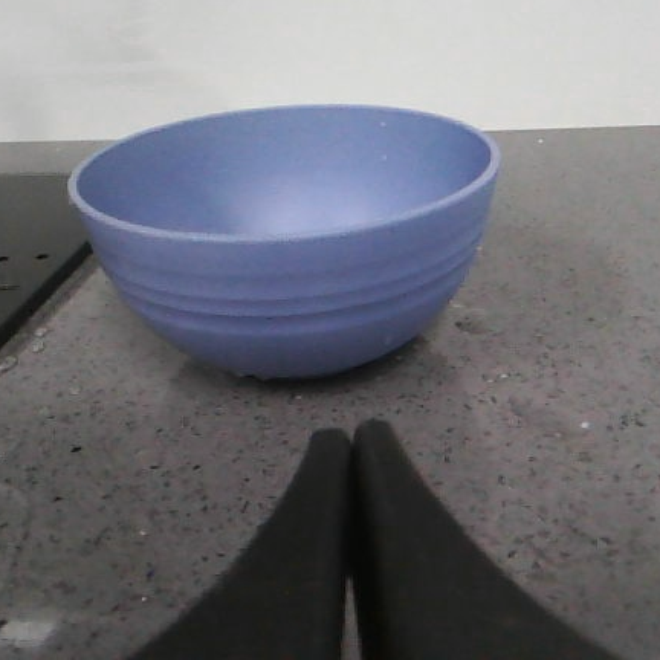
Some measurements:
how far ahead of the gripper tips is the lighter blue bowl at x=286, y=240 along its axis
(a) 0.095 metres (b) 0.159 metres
(a)
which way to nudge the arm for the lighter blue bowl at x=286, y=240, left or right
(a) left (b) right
(a)
